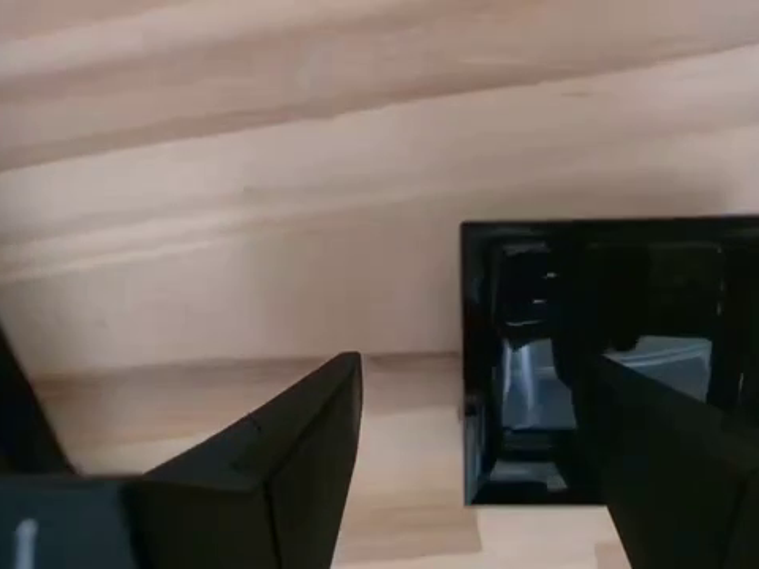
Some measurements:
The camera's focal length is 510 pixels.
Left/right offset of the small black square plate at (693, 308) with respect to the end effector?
39 mm to the right
